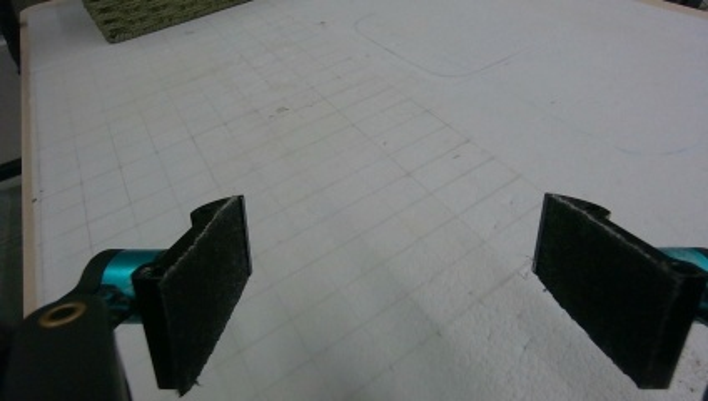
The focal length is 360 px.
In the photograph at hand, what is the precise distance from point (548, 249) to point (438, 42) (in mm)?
261

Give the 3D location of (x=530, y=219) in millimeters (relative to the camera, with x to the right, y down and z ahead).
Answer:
(88, 10, 181)

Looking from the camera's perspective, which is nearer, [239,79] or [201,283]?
[201,283]

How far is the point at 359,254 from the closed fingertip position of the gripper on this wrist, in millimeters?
66

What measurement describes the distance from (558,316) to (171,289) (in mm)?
147

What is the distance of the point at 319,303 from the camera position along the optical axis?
160mm

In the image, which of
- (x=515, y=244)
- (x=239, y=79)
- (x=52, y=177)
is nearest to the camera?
(x=515, y=244)

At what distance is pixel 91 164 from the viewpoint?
23.9cm

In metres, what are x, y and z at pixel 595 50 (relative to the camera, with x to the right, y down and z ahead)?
(0.190, -0.117, 0.282)

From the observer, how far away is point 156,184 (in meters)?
0.220

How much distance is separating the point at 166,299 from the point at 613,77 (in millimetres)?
310

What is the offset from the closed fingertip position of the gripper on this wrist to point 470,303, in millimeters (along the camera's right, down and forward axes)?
(41, 37, 42)

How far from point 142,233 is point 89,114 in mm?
149

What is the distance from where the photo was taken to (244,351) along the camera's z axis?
0.149m

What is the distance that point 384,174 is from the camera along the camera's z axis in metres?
0.210

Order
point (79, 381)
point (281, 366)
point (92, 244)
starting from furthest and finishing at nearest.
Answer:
point (92, 244), point (281, 366), point (79, 381)

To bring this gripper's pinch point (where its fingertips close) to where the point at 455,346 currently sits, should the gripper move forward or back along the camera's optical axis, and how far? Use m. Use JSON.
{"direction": "forward", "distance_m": 0.031}

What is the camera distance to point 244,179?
0.217m

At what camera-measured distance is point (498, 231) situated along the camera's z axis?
0.583 ft

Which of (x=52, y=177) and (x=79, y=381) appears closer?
(x=79, y=381)

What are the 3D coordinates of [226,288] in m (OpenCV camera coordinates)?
(-0.030, 0.021, 0.086)

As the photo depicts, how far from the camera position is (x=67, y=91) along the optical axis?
307mm

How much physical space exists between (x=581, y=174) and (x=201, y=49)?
0.329 metres

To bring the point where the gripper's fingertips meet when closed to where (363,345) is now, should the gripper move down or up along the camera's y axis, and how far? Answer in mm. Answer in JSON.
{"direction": "down", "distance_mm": 52}

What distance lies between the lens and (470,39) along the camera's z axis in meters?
0.311

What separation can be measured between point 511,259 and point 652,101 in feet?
0.550
